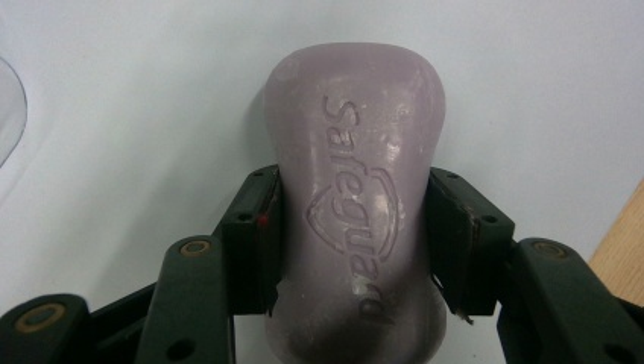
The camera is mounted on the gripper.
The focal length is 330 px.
Question: What is the depth value of the purple soap bar located at (353, 188) (metres)?
Answer: 0.072

Question: Is the spot at pixel (236, 149) at a shallower depth than the spot at pixel (511, 323)?
Answer: nope

Question: Kindly provide the distance between the spot at pixel (316, 52) and the purple soap bar located at (353, 188). I need it in metres.
Answer: 0.034

Question: Please determine whether the spot at pixel (436, 302) is closer to the camera than the spot at pixel (542, 64).
Answer: yep

Question: Going by depth from the camera, is the spot at pixel (137, 217) the nearer one relative to the spot at pixel (316, 52)?
Answer: nope

Question: the depth at the spot at pixel (179, 108) (metres)?
Answer: 0.113

Question: Say how far the spot at pixel (436, 302) is from the spot at pixel (236, 149). I need it in metres.
Answer: 0.077

